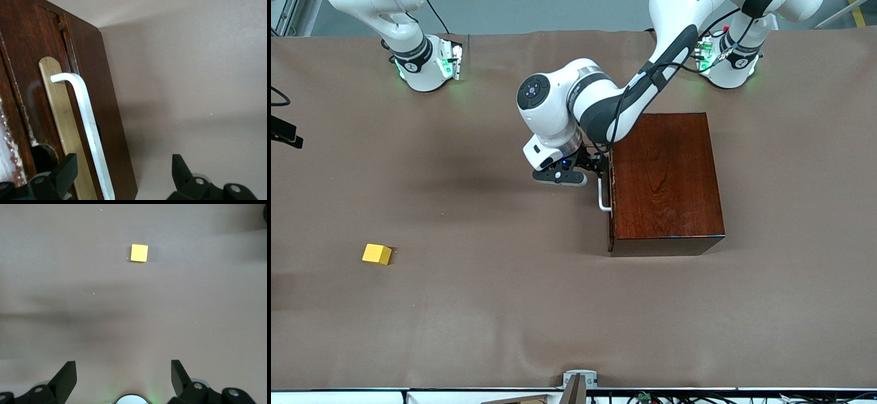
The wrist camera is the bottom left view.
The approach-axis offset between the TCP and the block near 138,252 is 35.7 cm.
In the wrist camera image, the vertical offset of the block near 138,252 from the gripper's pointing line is 18.0 cm up.
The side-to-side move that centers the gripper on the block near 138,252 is 2.7 cm to the right.
